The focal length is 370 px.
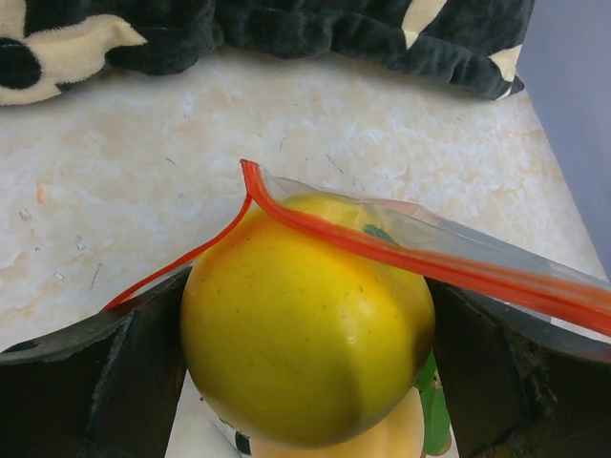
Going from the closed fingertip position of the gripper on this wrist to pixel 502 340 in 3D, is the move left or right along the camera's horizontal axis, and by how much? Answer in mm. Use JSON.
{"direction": "right", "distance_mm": 43}

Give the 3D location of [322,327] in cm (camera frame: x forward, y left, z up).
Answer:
(9.5, -0.3, -2.5)

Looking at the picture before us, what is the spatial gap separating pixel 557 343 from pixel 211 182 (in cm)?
27.7

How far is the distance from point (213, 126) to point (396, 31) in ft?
0.625

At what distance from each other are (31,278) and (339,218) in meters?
0.234

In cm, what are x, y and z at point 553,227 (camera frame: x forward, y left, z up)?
(49.4, -32.5, 0.3)

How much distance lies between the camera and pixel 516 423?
8.0 centimetres

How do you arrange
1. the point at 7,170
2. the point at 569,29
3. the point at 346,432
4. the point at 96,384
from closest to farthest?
the point at 96,384 → the point at 346,432 → the point at 7,170 → the point at 569,29

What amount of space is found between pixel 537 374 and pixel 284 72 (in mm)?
356

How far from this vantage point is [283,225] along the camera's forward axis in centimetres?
10.9

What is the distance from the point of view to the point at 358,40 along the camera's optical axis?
34.0 centimetres

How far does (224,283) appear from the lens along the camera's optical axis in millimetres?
102

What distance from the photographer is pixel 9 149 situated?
0.255 m

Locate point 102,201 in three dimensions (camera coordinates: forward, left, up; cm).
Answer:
(27.2, 15.3, 2.0)

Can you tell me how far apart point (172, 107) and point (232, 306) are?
26.4 cm

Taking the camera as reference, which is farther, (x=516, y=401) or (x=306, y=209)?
(x=306, y=209)

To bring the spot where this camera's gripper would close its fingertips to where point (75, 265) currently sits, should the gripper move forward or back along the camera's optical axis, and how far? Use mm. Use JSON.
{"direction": "forward", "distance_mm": 105}

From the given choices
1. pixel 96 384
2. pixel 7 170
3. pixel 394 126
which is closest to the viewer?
pixel 96 384

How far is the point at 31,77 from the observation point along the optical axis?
0.756 feet

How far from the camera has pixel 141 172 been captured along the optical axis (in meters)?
0.288

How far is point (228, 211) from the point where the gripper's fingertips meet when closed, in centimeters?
17.9

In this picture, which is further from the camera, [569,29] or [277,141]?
[569,29]

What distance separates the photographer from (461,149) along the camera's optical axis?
45.4 cm

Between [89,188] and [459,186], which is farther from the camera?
[459,186]

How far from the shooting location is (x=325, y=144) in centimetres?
36.9

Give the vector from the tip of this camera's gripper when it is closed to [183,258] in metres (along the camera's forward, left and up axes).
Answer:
(0.136, 0.098, -0.003)

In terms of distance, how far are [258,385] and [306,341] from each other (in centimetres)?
1.8
